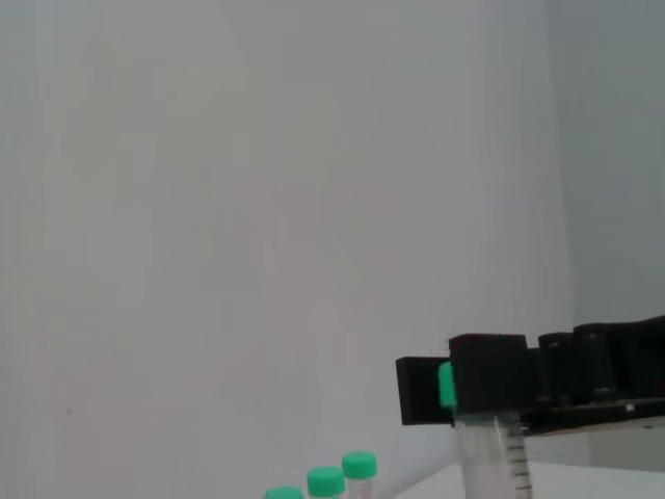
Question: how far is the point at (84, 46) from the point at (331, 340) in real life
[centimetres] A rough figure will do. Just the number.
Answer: 33

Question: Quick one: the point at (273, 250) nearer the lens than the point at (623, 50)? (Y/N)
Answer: Y

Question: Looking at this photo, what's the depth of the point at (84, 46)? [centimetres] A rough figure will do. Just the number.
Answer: 47

